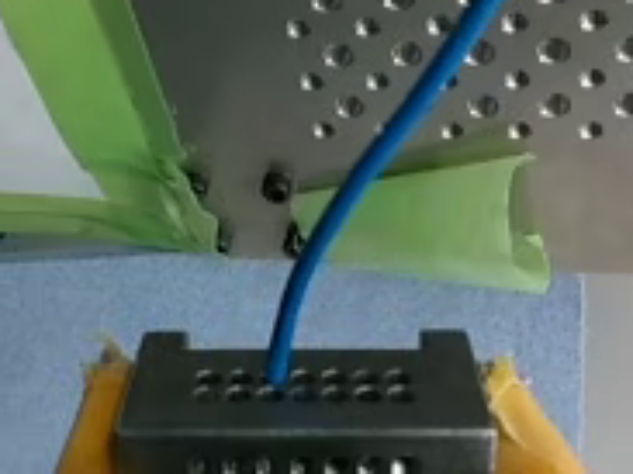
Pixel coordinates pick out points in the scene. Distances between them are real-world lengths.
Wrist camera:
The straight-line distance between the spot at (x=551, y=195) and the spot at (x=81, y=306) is 20 cm.
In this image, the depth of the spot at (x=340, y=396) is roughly 11 cm.
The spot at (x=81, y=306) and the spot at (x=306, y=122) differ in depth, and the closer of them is the spot at (x=306, y=122).
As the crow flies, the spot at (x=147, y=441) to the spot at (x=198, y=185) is 26 cm.
